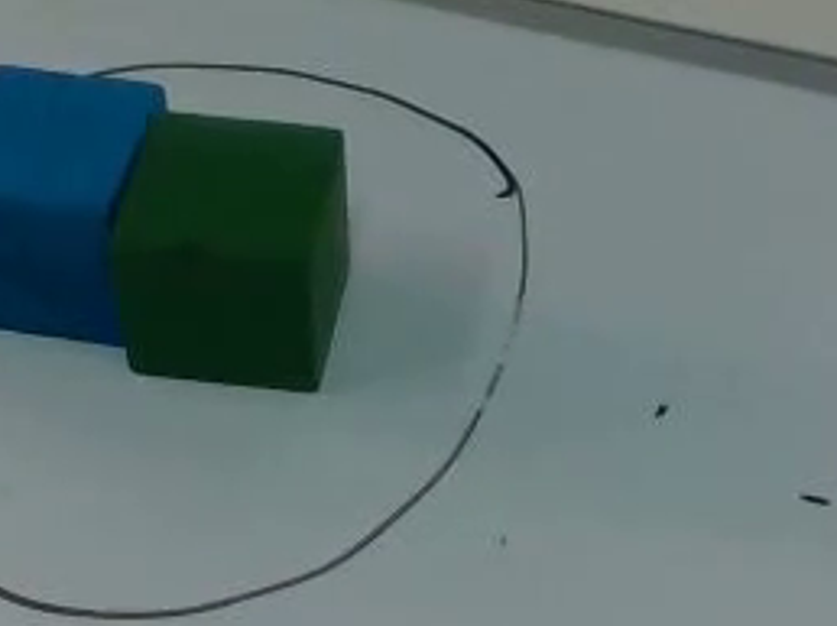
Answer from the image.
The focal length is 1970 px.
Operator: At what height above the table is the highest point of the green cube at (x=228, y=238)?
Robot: Its top is 5.5cm up.
